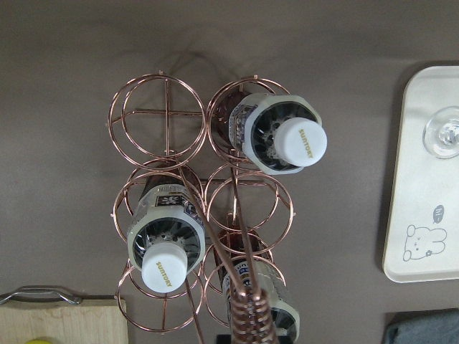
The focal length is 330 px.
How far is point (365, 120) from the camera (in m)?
0.426
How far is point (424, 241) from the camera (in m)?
0.486
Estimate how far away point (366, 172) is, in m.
0.448
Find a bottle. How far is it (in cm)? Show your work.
Pixel: (171, 233)
Edges: (131, 224), (204, 246)
Apparent size = √((204 − 131)² + (246 − 224)²) = 76 px
Physical size ≈ 6.4 cm
Distance = focal length × physical size ÷ apparent size = 330 × 6.4 ÷ 76 = 27.8 cm
